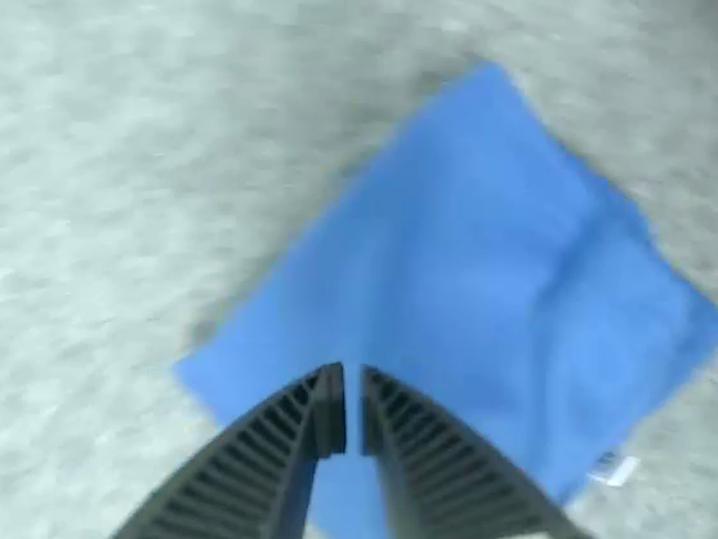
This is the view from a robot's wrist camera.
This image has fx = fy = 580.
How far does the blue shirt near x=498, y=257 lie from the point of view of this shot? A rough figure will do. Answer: I'd estimate 9 inches.
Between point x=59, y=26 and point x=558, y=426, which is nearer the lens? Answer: Point x=558, y=426 sits closer.
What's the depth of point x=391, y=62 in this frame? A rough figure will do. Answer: 10 inches from the camera.
